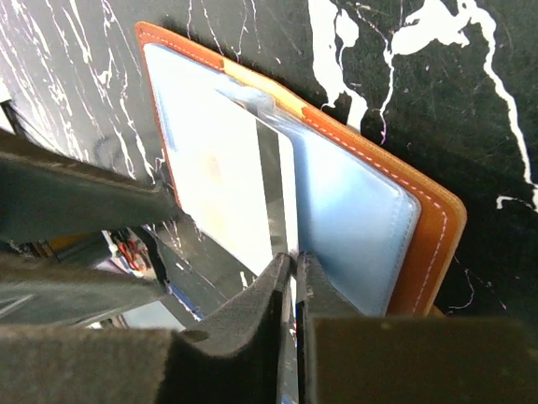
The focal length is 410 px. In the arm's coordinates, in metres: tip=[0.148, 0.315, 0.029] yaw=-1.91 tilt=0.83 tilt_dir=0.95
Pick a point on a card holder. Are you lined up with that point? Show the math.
Card holder: pixel (421, 241)
Spot straight below the gripper: (322, 240)
Gap right in the picture ≈ 0.044 m
Gap up in the picture ≈ 0.034 m
Picture right, in the arm's axes = (cos(yaw), sin(yaw)) = (cos(-1.91), sin(-1.91)) = (-0.333, -0.943)
Picture up, in the arm's axes = (-sin(yaw), cos(yaw)) = (0.943, -0.333)
Move = gap right · picture right + gap up · picture up = 0.044 · (-0.333, -0.943) + 0.034 · (0.943, -0.333) = (0.017, -0.053) m
New position = tip + move = (0.148, 0.315) + (0.017, -0.053) = (0.165, 0.262) m
Distance to move = √(0.017² + (-0.053)²) = 0.056 m
Lined up (within 0.02 m)? 0.056 ≥ 0.02, so no
